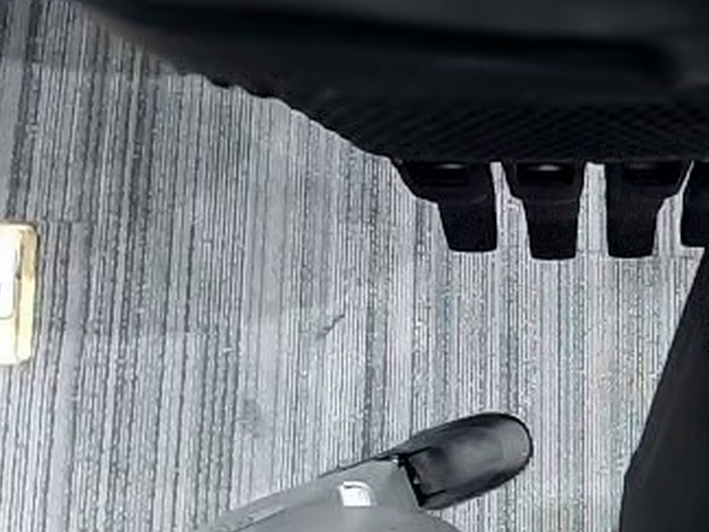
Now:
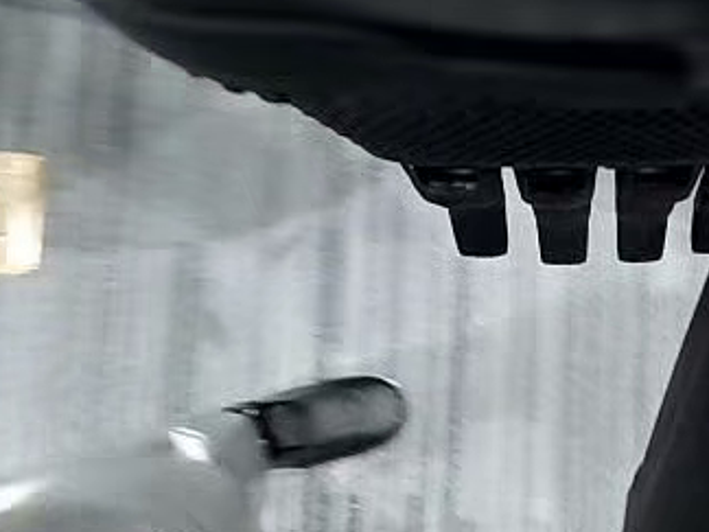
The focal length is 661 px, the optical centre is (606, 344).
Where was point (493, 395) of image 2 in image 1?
[539, 469]
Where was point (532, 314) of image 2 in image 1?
[574, 386]
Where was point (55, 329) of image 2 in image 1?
[67, 422]
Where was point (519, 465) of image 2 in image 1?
out of view
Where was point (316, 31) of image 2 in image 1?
on the gripper
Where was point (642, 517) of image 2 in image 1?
on the gripper
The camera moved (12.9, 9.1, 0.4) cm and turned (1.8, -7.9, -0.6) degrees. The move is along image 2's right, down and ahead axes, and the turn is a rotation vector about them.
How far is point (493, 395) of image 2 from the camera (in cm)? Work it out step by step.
In image 1: (539, 469)
Lens distortion: small
Corrected for the turn = (539, 469) rotated by (-1.8, 7.9, 0.6) degrees = (629, 490)
Parallax in x = 629 − 493 = 136 px
Pixels from centre = 629 − 606 = 23 px
Depth = (focal length × move right − pixels from centre × move ahead) ÷ parallax = (661 × 12.9 − 23 × 0.4) ÷ 136 = (8526.9 − 9.2) ÷ 136 = 8517.7 ÷ 136 = 62.6 cm
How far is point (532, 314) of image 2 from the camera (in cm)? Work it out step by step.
In image 1: (574, 386)
Lens distortion: small
Corrected for the turn = (574, 386) rotated by (-1.8, 7.9, 0.6) degrees = (665, 407)
Parallax in x = 665 − 532 = 133 px
Pixels from centre = 665 − 606 = 59 px
Depth = (focal length × move right − pixels from centre × move ahead) ÷ parallax = (661 × 12.9 − 59 × 0.4) ÷ 133 = (8526.9 − 23.6) ÷ 133 = 8503.3 ÷ 133 = 63.9 cm
